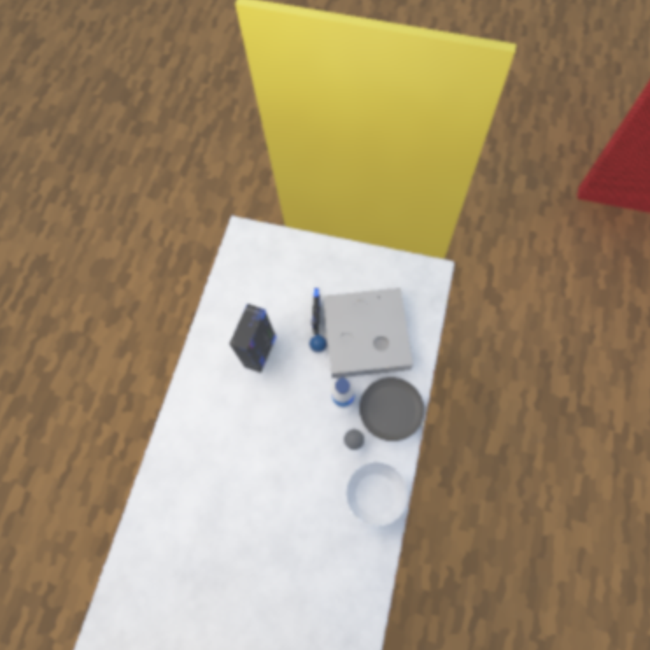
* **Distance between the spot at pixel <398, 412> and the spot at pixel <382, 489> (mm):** 158
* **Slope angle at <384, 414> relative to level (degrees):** 0
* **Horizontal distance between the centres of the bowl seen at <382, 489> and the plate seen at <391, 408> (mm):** 172
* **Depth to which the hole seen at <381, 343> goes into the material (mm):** 15
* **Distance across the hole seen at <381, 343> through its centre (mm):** 34
